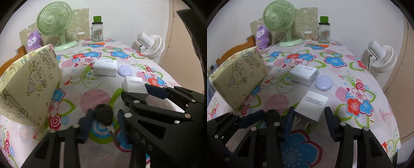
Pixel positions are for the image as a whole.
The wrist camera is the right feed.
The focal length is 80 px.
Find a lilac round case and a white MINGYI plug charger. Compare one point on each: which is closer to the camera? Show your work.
Lilac round case: at (324, 82), depth ~ 17.2 cm
White MINGYI plug charger: at (312, 106), depth ~ 11.4 cm
Compare the depths: 11.4 < 17.2
Closer: white MINGYI plug charger
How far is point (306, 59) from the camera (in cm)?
27.5
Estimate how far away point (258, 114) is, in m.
0.110
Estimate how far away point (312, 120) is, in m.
0.101
